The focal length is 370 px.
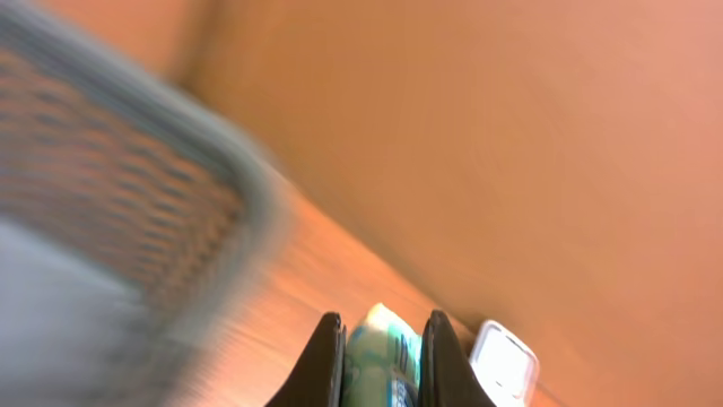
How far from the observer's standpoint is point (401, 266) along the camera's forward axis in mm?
713

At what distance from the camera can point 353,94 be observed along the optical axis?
0.56m

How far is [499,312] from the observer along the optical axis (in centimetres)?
68.9

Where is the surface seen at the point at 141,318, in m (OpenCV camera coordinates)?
(-0.238, 0.122, 0.390)

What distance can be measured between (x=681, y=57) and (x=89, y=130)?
560mm

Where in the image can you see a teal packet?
[376,361]

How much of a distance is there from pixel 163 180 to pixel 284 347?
12.20 inches

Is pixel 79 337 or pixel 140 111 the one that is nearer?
pixel 140 111

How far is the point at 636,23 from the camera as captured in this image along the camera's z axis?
15.05 inches

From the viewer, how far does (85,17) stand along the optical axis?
0.46 metres

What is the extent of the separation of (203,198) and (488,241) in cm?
46.8

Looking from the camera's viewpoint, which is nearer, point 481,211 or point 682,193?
point 682,193

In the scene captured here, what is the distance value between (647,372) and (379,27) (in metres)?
0.73

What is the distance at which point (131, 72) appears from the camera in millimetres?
243

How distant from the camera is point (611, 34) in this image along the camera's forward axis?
0.40 meters

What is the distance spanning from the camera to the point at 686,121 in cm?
41.2

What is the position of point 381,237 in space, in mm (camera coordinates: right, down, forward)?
(34, 63, 697)

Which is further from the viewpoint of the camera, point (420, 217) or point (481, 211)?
point (420, 217)
